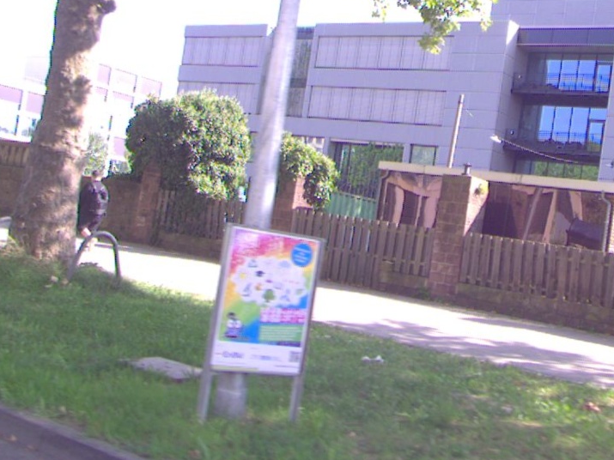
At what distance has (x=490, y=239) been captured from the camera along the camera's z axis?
16489 millimetres

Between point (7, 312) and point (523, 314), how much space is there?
9924 millimetres

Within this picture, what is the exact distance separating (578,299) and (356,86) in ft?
162

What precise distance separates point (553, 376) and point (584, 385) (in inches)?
24.0

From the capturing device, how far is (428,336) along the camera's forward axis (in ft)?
38.1

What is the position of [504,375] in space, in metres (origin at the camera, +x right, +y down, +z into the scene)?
(2.12, 1.50, 8.89)

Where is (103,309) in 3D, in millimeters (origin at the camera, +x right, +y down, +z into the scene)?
(-2144, 832, 9732)

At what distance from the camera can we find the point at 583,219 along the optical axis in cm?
1653

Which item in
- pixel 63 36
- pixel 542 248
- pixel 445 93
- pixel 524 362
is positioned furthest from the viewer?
pixel 445 93

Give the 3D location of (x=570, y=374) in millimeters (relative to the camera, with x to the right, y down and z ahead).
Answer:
(3095, 1643, 9629)

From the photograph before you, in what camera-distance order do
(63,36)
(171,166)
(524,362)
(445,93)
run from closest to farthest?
(524,362) < (63,36) < (171,166) < (445,93)

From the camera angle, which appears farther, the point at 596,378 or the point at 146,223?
the point at 146,223

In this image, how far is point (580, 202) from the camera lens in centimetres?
1662

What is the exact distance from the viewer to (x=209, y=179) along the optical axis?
22.7 meters

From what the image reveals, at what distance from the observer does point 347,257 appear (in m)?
18.9

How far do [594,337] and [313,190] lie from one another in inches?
331

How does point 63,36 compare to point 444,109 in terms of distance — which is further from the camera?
point 444,109

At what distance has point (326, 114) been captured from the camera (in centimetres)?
6502

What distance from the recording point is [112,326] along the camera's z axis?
8.92m

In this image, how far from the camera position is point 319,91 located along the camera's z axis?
65.7 m

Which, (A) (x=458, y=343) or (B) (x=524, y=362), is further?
(A) (x=458, y=343)

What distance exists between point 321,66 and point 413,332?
55440 millimetres

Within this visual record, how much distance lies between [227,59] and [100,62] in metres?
62.2
